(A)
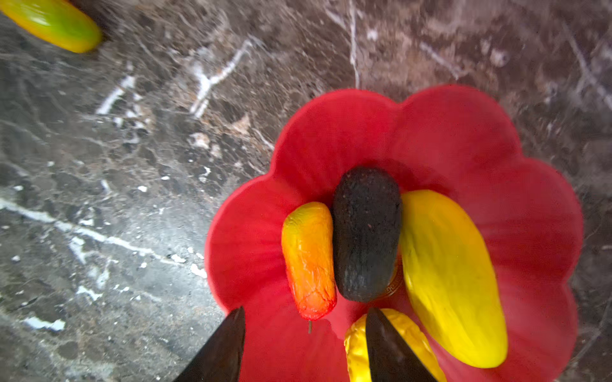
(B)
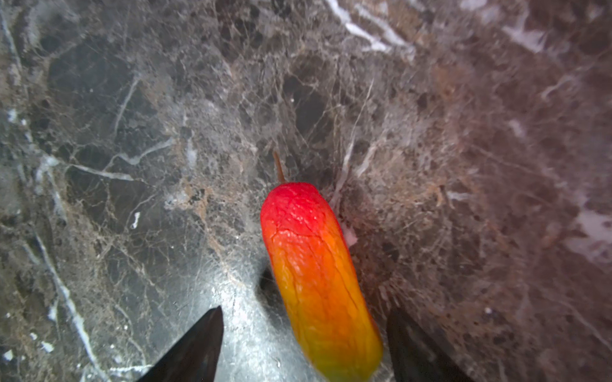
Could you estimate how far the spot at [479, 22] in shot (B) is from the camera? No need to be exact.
Somewhere near 4 inches.
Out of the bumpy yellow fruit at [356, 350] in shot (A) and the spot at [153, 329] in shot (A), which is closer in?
The nearer one is the bumpy yellow fruit at [356, 350] in shot (A).
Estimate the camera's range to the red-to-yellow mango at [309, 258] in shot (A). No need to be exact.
Looks like 6 inches.
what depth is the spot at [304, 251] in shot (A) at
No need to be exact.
Around 6 inches.
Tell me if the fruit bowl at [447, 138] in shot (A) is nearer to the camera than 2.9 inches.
No
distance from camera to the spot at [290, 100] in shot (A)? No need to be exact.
Maybe 7 inches.
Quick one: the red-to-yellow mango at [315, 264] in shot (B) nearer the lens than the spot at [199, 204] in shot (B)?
Yes
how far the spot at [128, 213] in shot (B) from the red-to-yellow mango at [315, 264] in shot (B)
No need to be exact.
Around 5 inches.
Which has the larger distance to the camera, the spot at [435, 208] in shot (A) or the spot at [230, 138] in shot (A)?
The spot at [230, 138] in shot (A) is further away.
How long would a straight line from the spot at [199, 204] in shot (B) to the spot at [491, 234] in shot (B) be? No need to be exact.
Best guess: 6 inches.
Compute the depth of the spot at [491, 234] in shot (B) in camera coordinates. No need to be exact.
I'd say 4 inches.
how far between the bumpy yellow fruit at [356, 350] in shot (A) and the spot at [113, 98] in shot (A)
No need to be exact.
Roughly 10 inches in a straight line.
